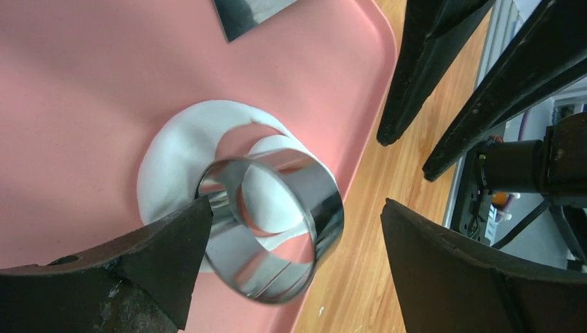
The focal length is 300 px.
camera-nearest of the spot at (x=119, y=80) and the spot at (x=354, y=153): The spot at (x=119, y=80).
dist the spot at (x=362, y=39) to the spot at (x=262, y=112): 12.7 cm.
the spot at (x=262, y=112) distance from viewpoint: 19.1 cm.
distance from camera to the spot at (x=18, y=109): 12.5 cm.
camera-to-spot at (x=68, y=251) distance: 13.4 cm.
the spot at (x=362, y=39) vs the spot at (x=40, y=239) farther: The spot at (x=362, y=39).
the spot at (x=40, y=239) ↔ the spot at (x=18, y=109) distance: 5.6 cm.
